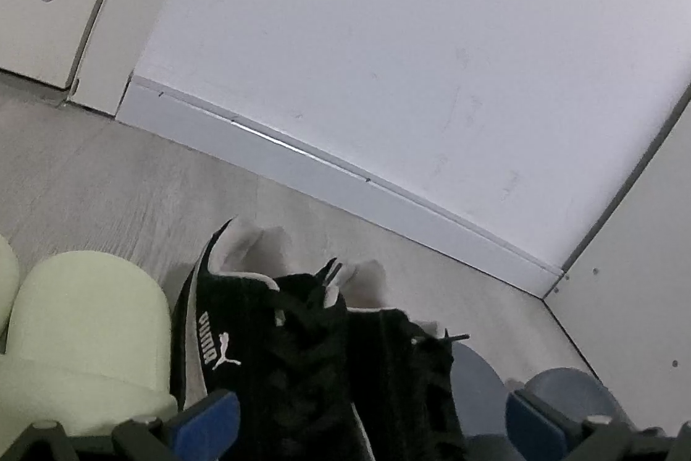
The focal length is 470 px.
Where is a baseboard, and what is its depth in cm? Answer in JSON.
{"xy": [189, 121], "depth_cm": 50.1}
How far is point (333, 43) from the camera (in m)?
0.50
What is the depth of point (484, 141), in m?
0.62
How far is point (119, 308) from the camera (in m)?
0.24
